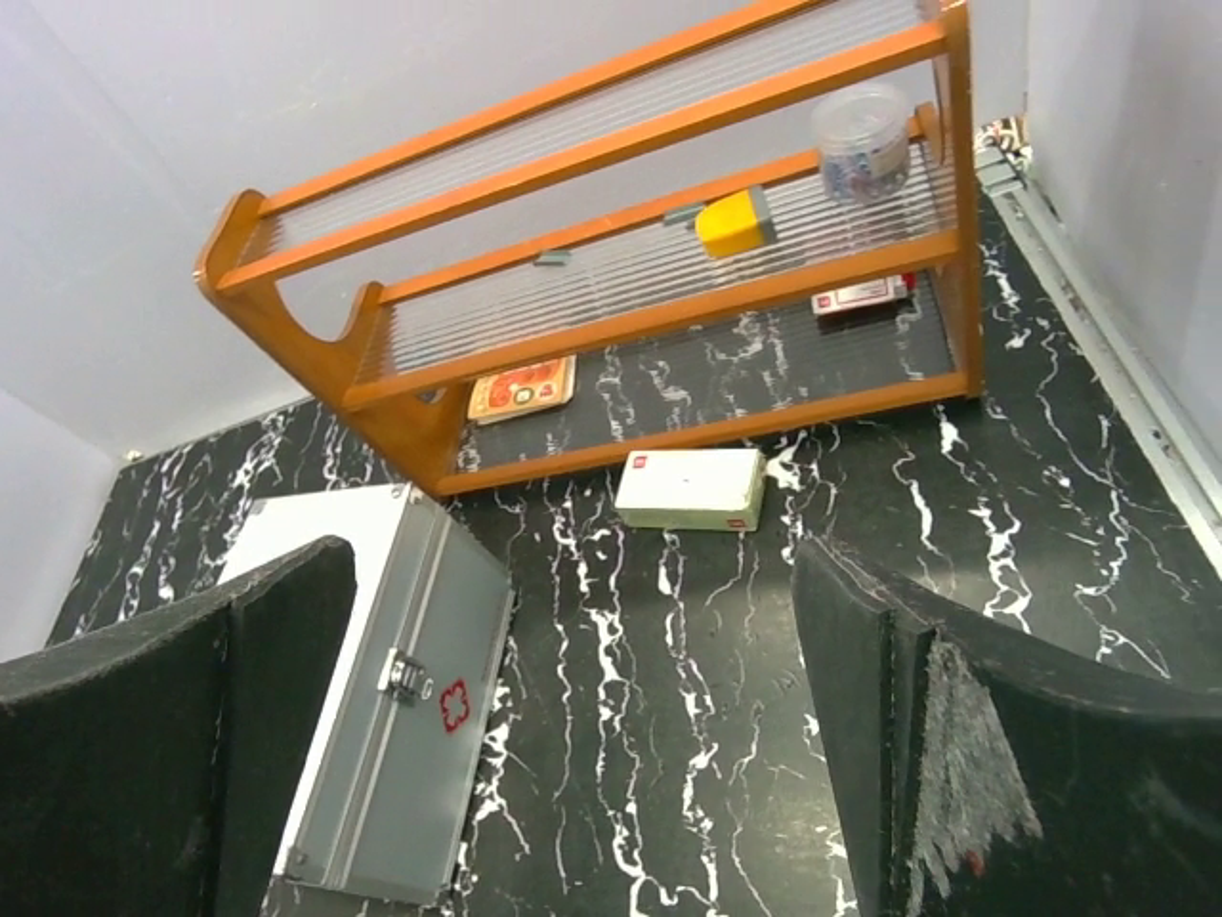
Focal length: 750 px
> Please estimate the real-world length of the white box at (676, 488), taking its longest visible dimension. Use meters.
The estimated length of the white box at (676, 488) is 0.115 m.
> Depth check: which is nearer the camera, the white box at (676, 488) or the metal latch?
Looking at the white box at (676, 488) and the metal latch, the camera sits closer to the metal latch.
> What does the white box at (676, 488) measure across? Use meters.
Side to side, the width of the white box at (676, 488) is about 0.060 m.
